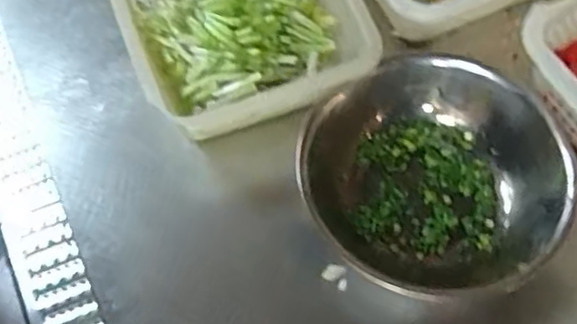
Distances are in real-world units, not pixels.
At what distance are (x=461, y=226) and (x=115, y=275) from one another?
26.2cm

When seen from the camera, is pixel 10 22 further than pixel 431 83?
Yes

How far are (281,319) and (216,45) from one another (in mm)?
213

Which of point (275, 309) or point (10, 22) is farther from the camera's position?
point (10, 22)

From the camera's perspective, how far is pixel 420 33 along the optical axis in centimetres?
55.1

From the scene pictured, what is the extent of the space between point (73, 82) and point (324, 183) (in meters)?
0.234

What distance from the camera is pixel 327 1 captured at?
1.712ft

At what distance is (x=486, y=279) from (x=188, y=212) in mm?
223

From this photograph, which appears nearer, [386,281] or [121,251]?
[386,281]

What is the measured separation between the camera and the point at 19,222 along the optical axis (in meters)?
1.314

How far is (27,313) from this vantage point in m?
1.221

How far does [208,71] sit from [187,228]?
0.121m

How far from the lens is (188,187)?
496 millimetres

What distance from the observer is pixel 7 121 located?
145.1cm

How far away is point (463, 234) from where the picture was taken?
0.476m

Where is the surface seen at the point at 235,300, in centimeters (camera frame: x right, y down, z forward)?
(-3.9, 10.3, 45.3)

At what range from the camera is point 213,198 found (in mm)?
492

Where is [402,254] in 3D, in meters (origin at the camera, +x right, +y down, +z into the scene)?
(0.083, 0.069, 0.462)

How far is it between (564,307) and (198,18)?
1.208ft

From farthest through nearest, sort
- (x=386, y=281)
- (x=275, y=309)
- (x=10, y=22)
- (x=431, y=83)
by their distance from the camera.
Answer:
(x=10, y=22) → (x=431, y=83) → (x=275, y=309) → (x=386, y=281)

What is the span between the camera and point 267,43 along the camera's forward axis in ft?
1.647

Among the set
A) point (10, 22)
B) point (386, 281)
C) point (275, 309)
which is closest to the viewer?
point (386, 281)

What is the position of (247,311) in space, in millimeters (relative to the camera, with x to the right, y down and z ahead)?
(-30, 110, 449)
